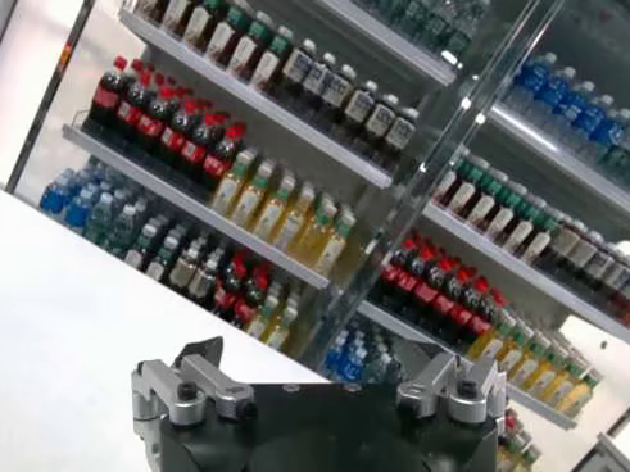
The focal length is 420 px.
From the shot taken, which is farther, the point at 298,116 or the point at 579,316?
the point at 579,316

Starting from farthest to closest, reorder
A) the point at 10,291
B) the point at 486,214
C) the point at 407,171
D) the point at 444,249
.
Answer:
1. the point at 444,249
2. the point at 486,214
3. the point at 407,171
4. the point at 10,291

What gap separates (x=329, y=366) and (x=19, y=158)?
43.39 inches

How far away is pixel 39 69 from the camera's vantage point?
1.662m

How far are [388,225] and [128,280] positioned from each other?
0.813 metres

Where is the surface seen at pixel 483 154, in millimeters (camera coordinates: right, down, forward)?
(598, -290, 1556)

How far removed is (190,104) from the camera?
48.03 inches

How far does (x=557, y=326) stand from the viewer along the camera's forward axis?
1774 millimetres

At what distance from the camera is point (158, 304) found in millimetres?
505

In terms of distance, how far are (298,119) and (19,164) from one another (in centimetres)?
78.6

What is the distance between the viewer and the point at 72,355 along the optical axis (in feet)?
1.172

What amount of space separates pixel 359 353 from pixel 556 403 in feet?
2.285

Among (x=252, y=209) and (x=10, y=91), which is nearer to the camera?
(x=252, y=209)

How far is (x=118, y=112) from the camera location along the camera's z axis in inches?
46.41

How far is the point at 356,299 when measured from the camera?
1239 millimetres

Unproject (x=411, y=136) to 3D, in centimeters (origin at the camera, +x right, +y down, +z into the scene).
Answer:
(28.4, -29.5, 128.5)

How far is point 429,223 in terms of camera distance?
158.5 centimetres

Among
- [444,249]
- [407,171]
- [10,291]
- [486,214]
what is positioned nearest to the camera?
[10,291]

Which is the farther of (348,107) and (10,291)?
(348,107)

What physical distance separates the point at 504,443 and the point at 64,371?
152.8 cm

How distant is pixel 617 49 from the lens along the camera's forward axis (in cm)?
134.8

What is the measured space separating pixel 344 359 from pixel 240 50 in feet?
3.246

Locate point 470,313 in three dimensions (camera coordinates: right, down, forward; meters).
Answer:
(0.495, 0.249, 1.384)
